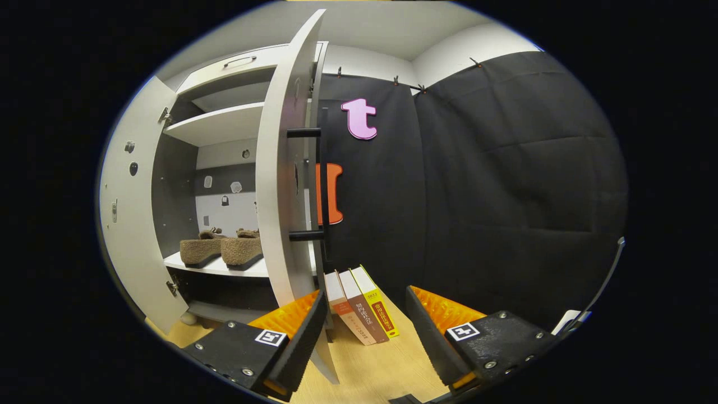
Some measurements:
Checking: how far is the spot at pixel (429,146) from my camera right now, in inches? 37.8 inches
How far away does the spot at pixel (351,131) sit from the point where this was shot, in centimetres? 86.8 centimetres
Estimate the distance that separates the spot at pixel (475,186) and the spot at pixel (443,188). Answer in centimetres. 20.0 centimetres
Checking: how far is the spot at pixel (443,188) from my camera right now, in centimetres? 90.1 centimetres
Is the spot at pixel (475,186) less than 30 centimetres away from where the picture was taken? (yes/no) no
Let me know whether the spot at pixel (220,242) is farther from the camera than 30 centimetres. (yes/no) yes
